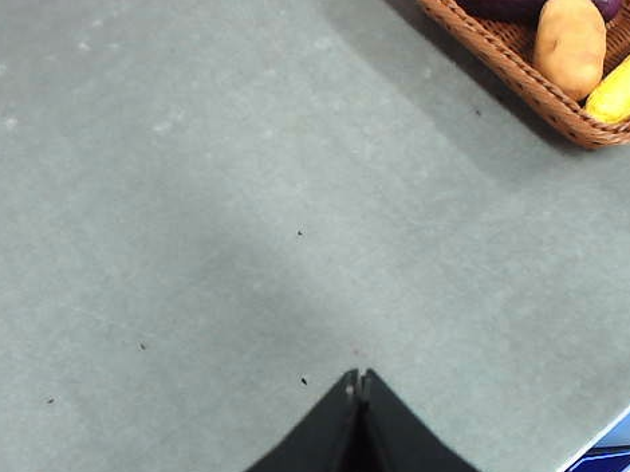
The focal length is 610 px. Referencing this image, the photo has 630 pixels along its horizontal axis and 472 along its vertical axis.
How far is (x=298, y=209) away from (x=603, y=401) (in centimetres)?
27.0

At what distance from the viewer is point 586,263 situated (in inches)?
17.66

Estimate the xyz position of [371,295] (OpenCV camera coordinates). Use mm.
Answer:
(43, 45, 458)

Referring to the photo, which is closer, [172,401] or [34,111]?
[172,401]

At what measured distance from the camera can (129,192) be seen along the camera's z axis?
530mm

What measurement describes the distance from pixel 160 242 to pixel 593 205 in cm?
34.7

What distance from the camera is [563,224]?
18.32 inches

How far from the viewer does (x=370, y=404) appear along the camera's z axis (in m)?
0.109

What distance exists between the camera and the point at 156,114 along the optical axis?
0.566 m

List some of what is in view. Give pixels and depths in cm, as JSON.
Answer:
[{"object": "grey worktop", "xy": [191, 212], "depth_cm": 51.3}]

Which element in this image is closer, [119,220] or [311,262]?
[311,262]

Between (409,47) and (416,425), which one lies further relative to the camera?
(409,47)

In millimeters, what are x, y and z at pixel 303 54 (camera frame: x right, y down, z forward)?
(-10, -168, 577)

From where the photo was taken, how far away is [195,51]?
596mm

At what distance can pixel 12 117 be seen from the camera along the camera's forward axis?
23.01 inches

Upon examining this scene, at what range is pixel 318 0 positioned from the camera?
0.607 m

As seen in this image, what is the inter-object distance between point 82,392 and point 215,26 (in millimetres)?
359

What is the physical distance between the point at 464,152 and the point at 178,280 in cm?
25.5
